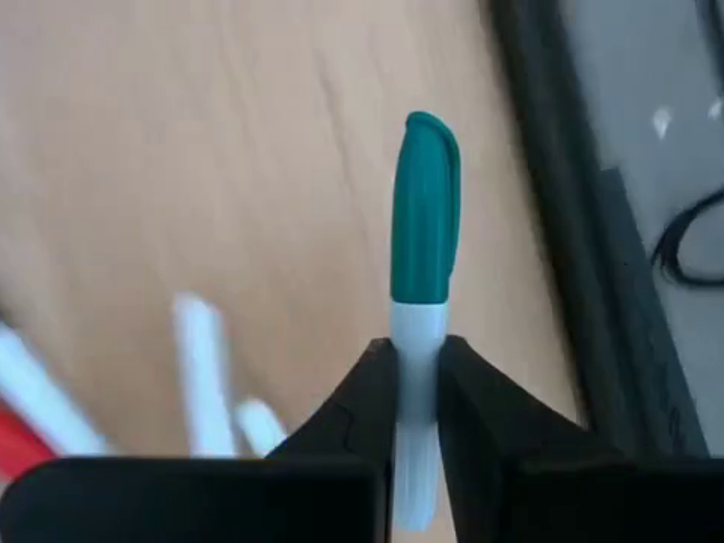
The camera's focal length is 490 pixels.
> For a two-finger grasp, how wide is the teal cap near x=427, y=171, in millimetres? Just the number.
13
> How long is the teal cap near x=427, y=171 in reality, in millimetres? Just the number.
36
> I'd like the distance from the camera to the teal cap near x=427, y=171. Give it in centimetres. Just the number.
9.3
